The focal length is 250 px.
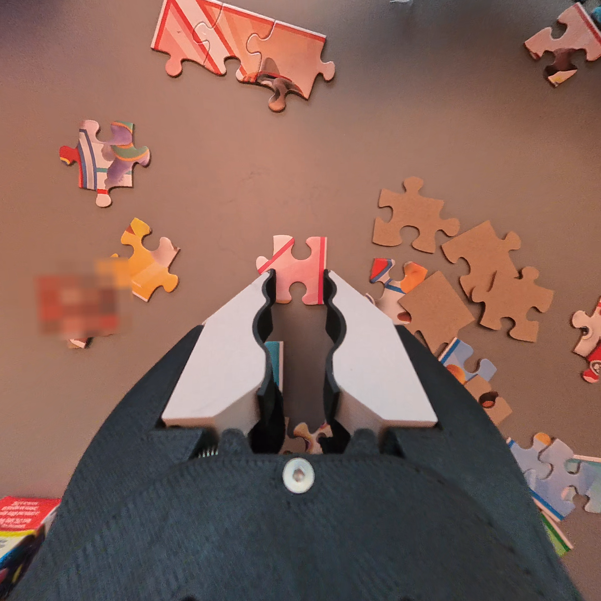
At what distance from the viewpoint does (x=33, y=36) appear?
0.151 metres

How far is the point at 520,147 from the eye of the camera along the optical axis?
0.501 ft

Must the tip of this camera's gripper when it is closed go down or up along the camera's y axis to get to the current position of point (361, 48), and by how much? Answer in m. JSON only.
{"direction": "up", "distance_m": 0.136}

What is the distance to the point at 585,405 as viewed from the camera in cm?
15.5

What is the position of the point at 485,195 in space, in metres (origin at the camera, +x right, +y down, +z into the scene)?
(0.113, -0.064, 0.154)

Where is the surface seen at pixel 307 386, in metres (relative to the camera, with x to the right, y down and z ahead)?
(0.005, 0.053, 0.156)

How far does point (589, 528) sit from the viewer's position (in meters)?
0.157

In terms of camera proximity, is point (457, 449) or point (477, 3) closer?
point (457, 449)

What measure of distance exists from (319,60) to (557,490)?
300mm

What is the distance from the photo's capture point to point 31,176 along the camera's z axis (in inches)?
6.03

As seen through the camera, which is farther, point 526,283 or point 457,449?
point 526,283

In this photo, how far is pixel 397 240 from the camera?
0.505 ft

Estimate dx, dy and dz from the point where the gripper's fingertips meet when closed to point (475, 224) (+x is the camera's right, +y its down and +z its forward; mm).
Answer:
(107, -31, 2)

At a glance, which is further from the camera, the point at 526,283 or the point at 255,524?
the point at 526,283

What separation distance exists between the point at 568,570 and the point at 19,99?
1.457 feet

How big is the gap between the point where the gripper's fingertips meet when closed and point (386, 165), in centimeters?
8.5

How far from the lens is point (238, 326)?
0.093 meters

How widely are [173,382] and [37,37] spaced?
0.231 meters

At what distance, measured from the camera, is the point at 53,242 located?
0.506ft

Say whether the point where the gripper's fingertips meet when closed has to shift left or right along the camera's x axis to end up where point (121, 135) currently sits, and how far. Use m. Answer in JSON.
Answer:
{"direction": "left", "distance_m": 0.108}

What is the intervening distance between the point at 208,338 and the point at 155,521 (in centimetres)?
5.1

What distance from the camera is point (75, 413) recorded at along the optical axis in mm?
156

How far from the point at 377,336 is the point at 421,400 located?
0.086 feet

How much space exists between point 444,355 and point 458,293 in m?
0.039

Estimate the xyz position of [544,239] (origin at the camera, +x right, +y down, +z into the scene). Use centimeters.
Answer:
(14.9, -3.7, 15.4)
